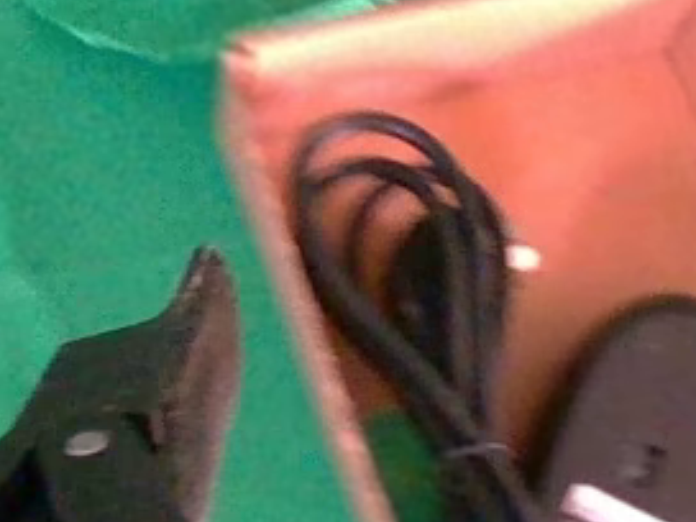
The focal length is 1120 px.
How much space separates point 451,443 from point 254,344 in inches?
2.72

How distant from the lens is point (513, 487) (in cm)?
31.4

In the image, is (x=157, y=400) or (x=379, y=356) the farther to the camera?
(x=379, y=356)

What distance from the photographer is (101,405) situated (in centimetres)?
11.6

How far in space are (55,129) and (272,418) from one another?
117mm

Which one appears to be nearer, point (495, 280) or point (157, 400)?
point (157, 400)

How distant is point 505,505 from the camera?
31.2cm

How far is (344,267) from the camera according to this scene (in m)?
0.353

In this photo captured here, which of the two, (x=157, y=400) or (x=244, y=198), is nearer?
(x=157, y=400)

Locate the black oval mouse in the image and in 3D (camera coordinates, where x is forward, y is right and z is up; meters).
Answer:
(658, 459), at (0.346, 0.098, -0.062)

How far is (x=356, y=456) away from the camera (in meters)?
0.309

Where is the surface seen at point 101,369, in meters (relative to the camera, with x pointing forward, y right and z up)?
(0.123, -0.026, -0.012)

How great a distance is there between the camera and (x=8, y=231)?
0.346 m

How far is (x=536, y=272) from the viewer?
37.8 cm

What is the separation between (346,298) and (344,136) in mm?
66

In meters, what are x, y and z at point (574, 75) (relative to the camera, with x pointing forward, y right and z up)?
(0.421, 0.087, 0.071)

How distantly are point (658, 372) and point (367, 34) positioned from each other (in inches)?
5.74

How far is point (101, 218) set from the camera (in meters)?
0.354

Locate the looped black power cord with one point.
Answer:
(392,239)
